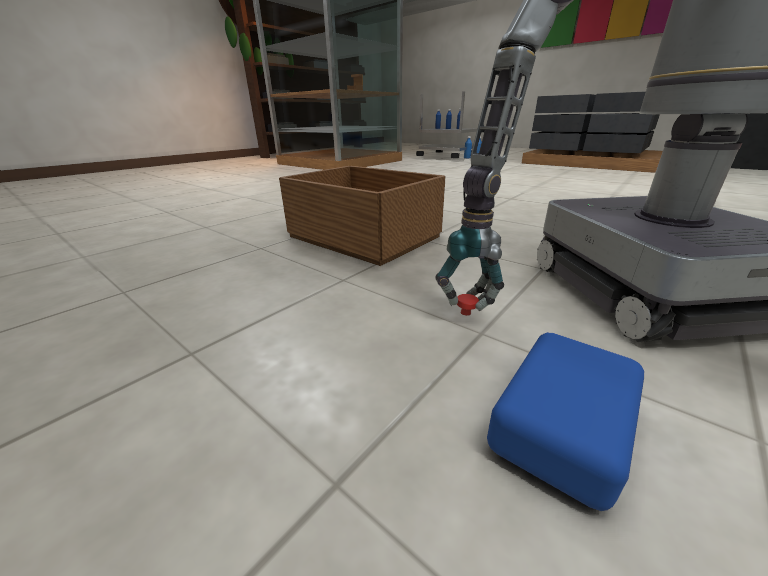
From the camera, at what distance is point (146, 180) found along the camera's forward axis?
3634mm

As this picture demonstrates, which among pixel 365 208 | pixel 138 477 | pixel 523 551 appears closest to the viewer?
pixel 523 551

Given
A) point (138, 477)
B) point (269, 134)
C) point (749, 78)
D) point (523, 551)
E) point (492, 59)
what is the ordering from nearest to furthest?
point (523, 551), point (138, 477), point (749, 78), point (269, 134), point (492, 59)

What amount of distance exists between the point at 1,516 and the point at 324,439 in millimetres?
547

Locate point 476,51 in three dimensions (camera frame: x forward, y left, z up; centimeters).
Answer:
(611.9, -170.2, 435.1)

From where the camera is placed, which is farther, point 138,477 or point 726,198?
point 726,198

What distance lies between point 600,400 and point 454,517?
1.110ft

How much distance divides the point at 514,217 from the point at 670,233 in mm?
1201

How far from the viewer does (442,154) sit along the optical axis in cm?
545.0

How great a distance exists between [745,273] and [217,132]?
6142 millimetres

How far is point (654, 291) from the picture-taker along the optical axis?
0.870m

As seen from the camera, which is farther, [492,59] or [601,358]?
[492,59]

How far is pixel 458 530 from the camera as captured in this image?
536mm

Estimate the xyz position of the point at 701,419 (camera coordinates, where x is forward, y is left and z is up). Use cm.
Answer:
(71.9, -68.7, -28.4)

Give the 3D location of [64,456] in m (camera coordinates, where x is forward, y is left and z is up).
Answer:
(0.665, 0.639, -0.337)

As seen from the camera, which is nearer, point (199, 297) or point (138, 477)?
point (138, 477)

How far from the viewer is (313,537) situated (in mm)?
530

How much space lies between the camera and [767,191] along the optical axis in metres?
2.660

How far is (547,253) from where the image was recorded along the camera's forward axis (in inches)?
53.47

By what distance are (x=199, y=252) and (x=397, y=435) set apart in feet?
4.723

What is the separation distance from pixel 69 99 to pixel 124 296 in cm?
440.7

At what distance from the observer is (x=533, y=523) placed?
54.3cm

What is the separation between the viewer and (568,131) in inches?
154.17
